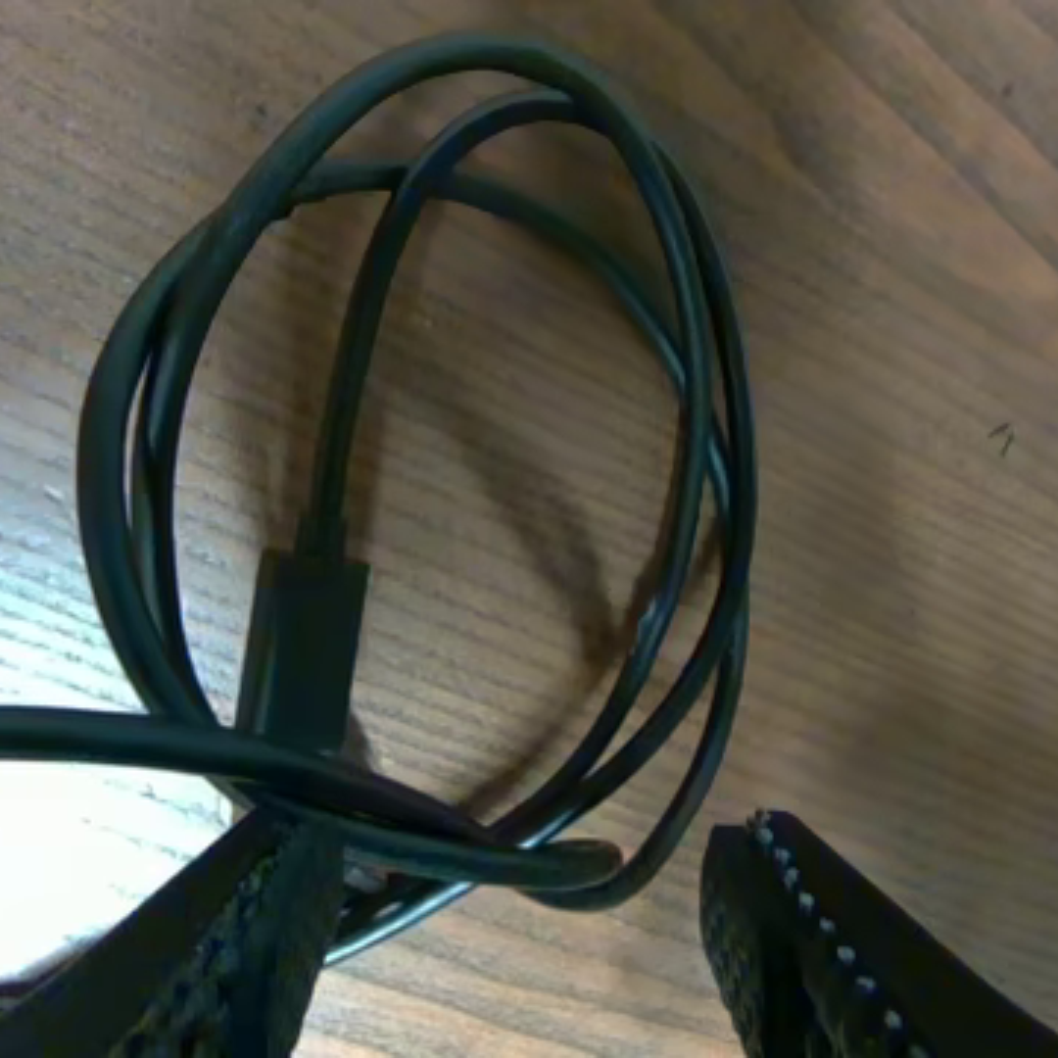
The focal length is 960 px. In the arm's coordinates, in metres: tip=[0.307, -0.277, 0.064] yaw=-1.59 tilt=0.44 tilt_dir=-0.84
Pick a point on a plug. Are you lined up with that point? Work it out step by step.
Plug: pixel (310, 624)
Spot straight below the gripper: (376, 659)
Error right in the picture ≈ -0.012 m
Error up in the picture ≈ 0.009 m
Picture right, in the arm's axes = (cos(yaw), sin(yaw)) = (cos(-1.59), sin(-1.59)) = (-0.019, -1.000)
Picture up, in the arm's axes = (-sin(yaw), cos(yaw)) = (1.000, -0.019)
Move = error right × picture right + error up × picture up = -0.012 × (-0.019, -1.000) + 0.009 × (1.000, -0.019) = (0.009, 0.012) m
Target = tip + move = (0.307, -0.277) + (0.009, 0.012) = (0.316, -0.265) m
Distance to move = √(0.009² + 0.012²) = 0.015 m
Lined up (within 0.02 m)? 0.015 < 0.02, so yes
